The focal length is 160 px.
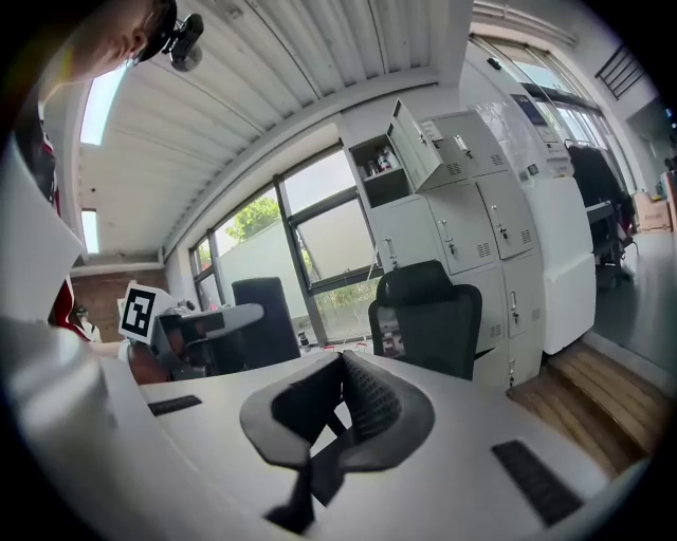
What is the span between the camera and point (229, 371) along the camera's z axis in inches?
6.36

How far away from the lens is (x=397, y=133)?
671mm

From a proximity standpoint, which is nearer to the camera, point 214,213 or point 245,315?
point 245,315

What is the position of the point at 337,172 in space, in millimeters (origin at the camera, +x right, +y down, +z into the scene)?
(-33, -1149, 1640)

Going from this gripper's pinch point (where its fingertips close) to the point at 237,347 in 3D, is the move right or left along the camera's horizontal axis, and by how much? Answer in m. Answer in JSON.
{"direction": "left", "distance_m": 0.123}

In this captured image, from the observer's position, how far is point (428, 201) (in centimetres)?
72.0

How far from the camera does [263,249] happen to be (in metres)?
2.01

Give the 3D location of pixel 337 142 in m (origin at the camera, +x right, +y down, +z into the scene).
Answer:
(-0.034, -1.541, 1.561)

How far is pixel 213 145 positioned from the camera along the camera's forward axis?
1.25 meters

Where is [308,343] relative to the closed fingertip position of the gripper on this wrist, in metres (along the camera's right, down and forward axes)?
(-0.385, 0.795, 1.716)

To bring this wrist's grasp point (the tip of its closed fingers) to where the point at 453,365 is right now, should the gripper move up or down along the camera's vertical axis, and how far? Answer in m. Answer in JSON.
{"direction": "down", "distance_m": 0.312}

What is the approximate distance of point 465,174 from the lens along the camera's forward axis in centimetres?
63.8

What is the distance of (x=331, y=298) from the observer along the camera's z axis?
1.77 meters

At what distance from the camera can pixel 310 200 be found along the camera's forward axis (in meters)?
1.78

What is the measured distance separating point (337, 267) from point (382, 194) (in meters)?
0.95

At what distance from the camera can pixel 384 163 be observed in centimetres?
86.8

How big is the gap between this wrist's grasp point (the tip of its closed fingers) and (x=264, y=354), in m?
0.14

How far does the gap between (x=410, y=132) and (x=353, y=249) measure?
3.975ft

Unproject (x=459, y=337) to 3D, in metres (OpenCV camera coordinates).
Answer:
(0.476, 0.256, 0.531)

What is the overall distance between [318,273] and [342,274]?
334 millimetres

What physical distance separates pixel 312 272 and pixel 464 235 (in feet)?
4.99

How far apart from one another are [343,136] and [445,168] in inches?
43.42

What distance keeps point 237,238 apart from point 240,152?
48.11 inches

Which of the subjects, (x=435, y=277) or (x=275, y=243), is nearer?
(x=435, y=277)

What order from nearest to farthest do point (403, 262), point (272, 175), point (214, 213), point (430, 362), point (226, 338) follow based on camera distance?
point (226, 338)
point (430, 362)
point (403, 262)
point (272, 175)
point (214, 213)

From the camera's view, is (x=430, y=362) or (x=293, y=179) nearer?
(x=430, y=362)

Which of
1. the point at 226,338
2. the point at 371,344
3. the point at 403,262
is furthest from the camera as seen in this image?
the point at 371,344
